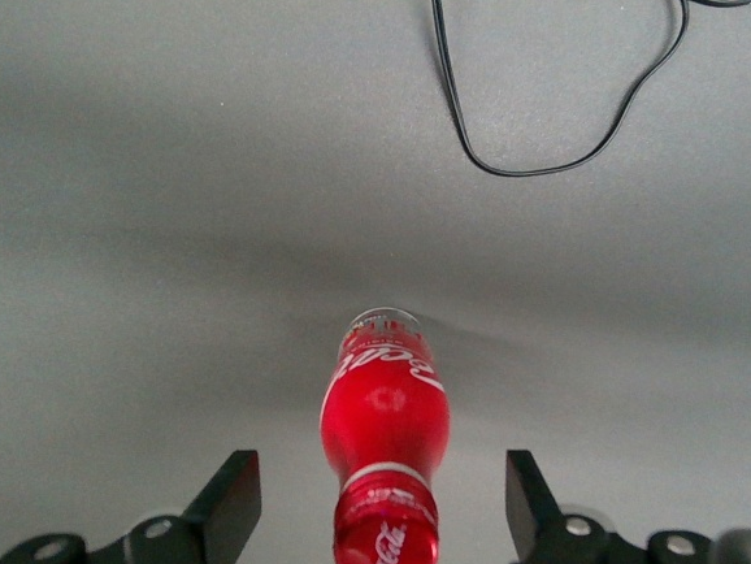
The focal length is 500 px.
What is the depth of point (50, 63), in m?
0.27
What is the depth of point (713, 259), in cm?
30.7
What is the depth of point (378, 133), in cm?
28.3
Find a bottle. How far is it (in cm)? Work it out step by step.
Position in the image: (385, 417)
Edge pixels: (325, 452), (443, 452)
Apparent size = 443 - 325 = 118 px
Actual size: about 4.3 cm
Distance from the camera = focal length * actual size / apparent size = 500 * 4.3 / 118 = 18.2 cm
